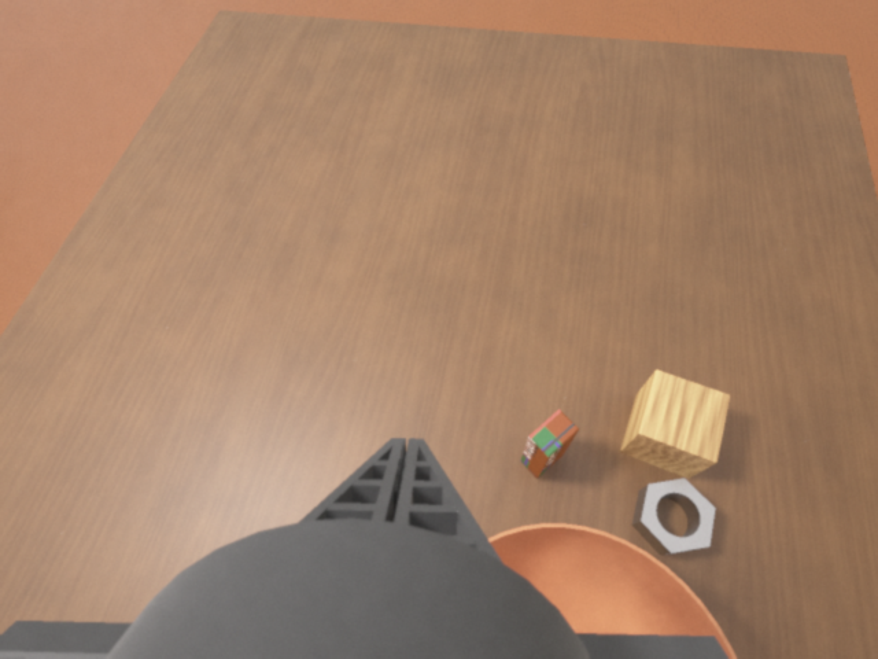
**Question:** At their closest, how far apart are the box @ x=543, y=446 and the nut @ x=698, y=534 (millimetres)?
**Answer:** 51

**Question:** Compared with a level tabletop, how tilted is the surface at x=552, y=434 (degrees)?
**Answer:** 0

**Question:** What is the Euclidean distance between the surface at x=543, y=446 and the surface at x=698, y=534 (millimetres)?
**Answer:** 106

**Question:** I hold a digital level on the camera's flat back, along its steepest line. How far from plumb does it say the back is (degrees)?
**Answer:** 62

